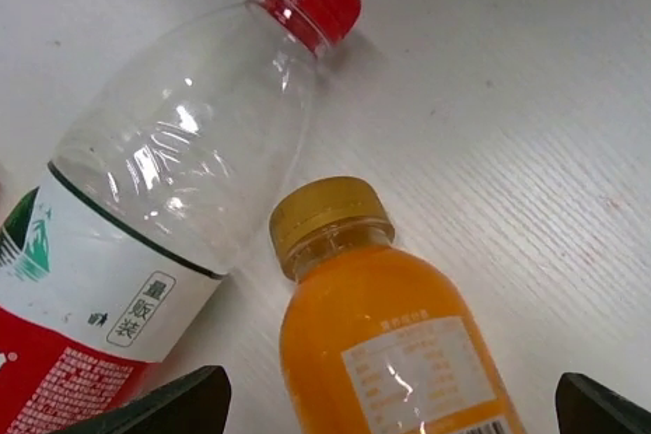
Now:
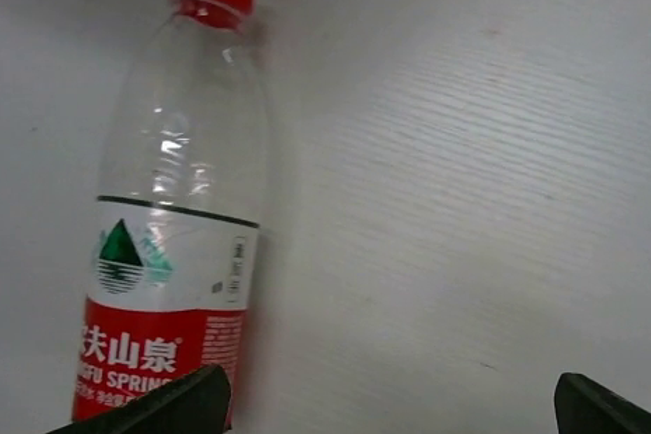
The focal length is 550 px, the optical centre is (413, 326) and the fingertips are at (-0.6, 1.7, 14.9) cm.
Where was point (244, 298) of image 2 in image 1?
[148, 349]
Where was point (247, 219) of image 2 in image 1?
[192, 260]
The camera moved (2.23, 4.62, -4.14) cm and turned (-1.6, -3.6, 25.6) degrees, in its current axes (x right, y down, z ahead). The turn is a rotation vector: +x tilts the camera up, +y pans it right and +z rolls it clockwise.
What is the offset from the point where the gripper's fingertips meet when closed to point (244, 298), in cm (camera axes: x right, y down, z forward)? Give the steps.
Same point in image 1: (148, 349)
Lens distortion: small
With the camera's turn undone = (148, 349) rotated by (1.6, 3.6, -25.6) degrees = (220, 435)
Shift in y = 435 - 298 = 137 px
Pixels from centre = 435 - 326 = 109 px
Depth = (focal length · move down - pixels from centre · move ahead) / shift = (550 · 4.62 - 109 · (-4.14)) / 137 = (2541 - (-451.26)) / 137 = 2992.26 / 137 = 21.8 cm
Right of the camera = (x - centre x) · depth / focal length = (244 - 413) · 21.8 / 550 = -6.7 cm
Down from the camera = (y - centre y) · depth / focal length = (298 - 326) · 21.8 / 550 = -1.1 cm
From the fingertips = (right, down, depth) - fingertips = (-6.7, -1.1, 21.8) - (-0.6, 1.7, 14.9) = (-6.1, -2.8, 6.9) cm
Between the fingers? no
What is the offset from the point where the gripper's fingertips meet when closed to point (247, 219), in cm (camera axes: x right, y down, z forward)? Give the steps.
Same point in image 1: (192, 260)
Lens distortion: small
With the camera's turn undone = (192, 260) rotated by (1.6, 3.6, -25.6) degrees = (220, 339)
Shift in y = 339 - 219 = 120 px
Pixels from centre = 339 - 326 = 13 px
Depth = (focal length · move down - pixels from centre · move ahead) / shift = (550 · 4.62 - 13 · (-4.14)) / 120 = (2541 - (-53.82)) / 120 = 2594.82 / 120 = 21.6 cm
Right of the camera = (x - centre x) · depth / focal length = (247 - 413) · 21.6 / 550 = -6.5 cm
Down from the camera = (y - centre y) · depth / focal length = (219 - 326) · 21.6 / 550 = -4.2 cm
From the fingertips = (right, down, depth) - fingertips = (-6.5, -4.2, 21.6) - (-0.6, 1.7, 14.9) = (-5.9, -5.9, 6.7) cm
Between the fingers? no
